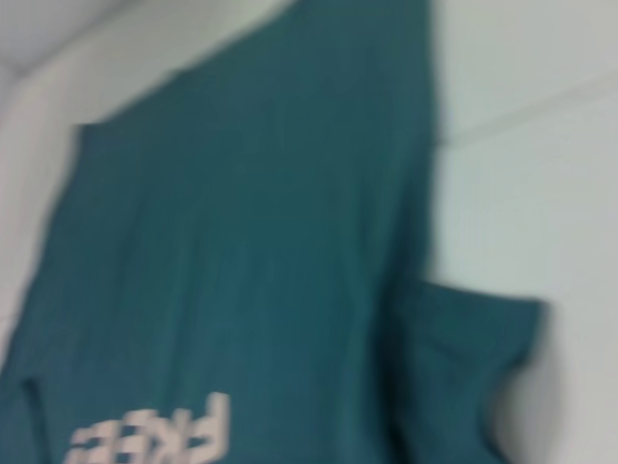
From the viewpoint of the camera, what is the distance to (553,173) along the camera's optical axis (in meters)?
0.343

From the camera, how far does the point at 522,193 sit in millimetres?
348

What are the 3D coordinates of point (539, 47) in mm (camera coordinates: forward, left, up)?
(395, -153, 123)

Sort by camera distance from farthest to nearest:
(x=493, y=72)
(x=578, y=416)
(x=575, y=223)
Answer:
(x=493, y=72)
(x=575, y=223)
(x=578, y=416)

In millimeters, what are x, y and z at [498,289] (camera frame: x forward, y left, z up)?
(329, -105, -32)

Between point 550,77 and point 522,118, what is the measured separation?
32 mm

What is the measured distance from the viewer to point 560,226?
32.4cm

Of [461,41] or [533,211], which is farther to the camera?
[461,41]

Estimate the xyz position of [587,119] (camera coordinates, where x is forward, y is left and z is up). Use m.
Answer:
(0.347, -0.162, 0.066)

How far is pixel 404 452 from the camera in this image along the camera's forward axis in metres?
0.313

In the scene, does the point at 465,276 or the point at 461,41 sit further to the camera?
the point at 461,41

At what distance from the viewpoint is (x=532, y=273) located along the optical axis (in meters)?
0.320

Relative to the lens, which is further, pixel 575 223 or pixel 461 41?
pixel 461 41

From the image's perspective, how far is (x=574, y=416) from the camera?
273 mm

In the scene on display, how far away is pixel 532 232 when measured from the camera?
1.091ft

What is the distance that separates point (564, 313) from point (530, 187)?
0.272 feet

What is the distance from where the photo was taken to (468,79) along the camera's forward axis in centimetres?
42.0

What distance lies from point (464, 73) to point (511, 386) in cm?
22.9

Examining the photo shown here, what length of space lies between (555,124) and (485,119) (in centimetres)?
4.8

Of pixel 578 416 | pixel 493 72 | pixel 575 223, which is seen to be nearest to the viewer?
pixel 578 416

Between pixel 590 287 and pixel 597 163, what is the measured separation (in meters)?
0.076

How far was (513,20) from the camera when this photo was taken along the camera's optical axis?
42.1cm

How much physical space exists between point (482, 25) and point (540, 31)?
1.88 inches
